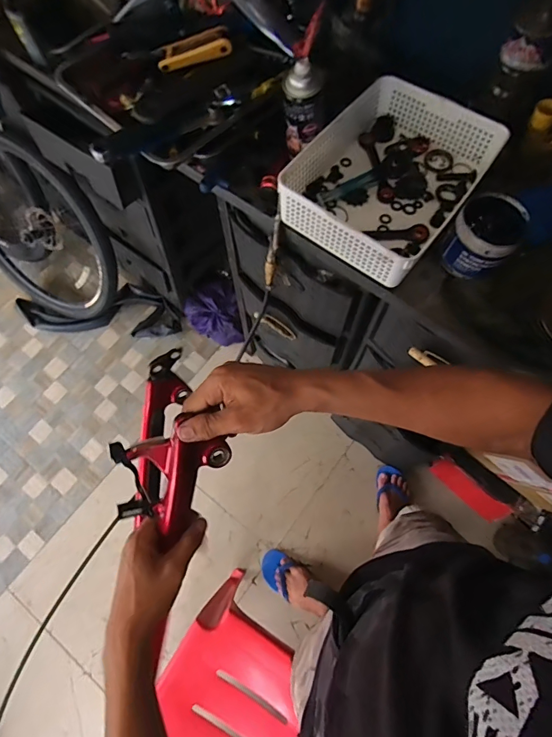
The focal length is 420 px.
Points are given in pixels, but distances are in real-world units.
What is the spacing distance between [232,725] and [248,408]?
85.0 cm

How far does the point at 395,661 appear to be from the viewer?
330 mm

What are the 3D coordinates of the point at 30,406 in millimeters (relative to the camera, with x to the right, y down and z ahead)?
(-902, 141, 1541)

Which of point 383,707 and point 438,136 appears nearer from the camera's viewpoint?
point 383,707

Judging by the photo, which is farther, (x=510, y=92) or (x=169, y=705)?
(x=169, y=705)

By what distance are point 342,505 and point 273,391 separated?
1120mm

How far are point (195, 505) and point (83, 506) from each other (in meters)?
0.408

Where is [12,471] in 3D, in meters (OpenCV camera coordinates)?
(-0.917, 0.359, 1.459)

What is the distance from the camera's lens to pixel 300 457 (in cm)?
145.1

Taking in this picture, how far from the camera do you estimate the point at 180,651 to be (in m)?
0.885

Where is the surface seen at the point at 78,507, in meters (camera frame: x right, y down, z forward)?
(-0.673, 0.471, 1.425)

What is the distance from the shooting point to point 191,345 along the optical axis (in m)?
1.595

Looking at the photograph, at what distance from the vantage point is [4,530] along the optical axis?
54.38 inches

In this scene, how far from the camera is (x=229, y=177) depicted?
29.88 inches

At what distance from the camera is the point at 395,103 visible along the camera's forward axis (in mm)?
753

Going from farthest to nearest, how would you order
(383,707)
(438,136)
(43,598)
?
(43,598) → (438,136) → (383,707)

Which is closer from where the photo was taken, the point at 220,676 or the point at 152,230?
the point at 220,676

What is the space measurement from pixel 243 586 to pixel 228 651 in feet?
1.323

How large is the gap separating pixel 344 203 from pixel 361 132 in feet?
0.548

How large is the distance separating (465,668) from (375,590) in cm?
25.5

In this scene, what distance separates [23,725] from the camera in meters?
1.211

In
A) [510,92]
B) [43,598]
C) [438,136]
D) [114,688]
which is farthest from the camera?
[43,598]

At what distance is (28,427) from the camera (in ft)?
4.961
